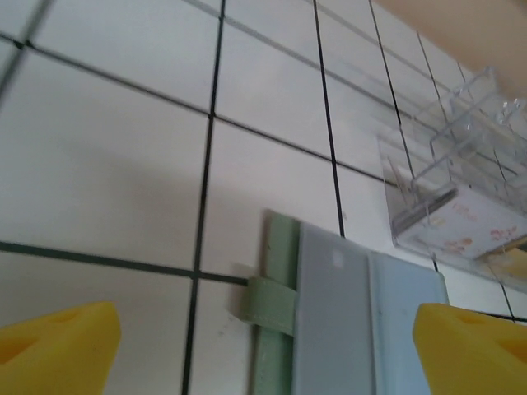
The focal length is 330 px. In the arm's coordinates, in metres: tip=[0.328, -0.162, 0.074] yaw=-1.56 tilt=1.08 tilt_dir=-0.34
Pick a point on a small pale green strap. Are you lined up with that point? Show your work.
Small pale green strap: pixel (268, 308)
Going straight down, the gripper lands at: (186, 339)
Error right in the picture ≈ 0.035 m
Error up in the picture ≈ 0.015 m
Picture right, in the arm's axes = (cos(yaw), sin(yaw)) = (cos(-1.56), sin(-1.56)) = (0.011, -1.000)
Picture up, in the arm's axes = (-sin(yaw), cos(yaw)) = (1.000, 0.011)
Move = error right · picture right + error up · picture up = 0.035 · (0.011, -1.000) + 0.015 · (1.000, 0.011) = (0.015, -0.035) m
Target = tip + move = (0.328, -0.162) + (0.015, -0.035) = (0.343, -0.197) m
Distance to move = √(0.015² + (-0.035)²) = 0.038 m
Lined up (within 0.02 m)? 0.038 ≥ 0.02, so no
